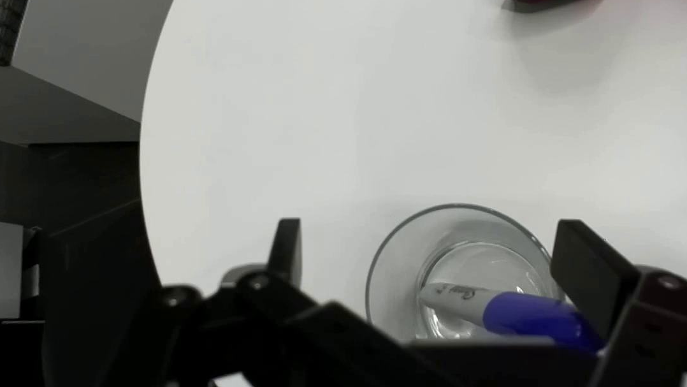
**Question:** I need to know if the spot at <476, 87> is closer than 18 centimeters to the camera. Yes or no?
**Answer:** no

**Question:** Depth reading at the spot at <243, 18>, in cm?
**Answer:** About 40.6 centimeters.

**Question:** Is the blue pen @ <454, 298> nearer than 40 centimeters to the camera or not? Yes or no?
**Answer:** yes

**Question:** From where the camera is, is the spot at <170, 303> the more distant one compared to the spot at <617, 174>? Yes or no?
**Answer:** no

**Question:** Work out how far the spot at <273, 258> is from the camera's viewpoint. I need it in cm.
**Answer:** Roughly 12.9 centimeters.

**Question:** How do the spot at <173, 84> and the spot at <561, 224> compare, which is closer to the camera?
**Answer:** The closer one is the spot at <561, 224>.

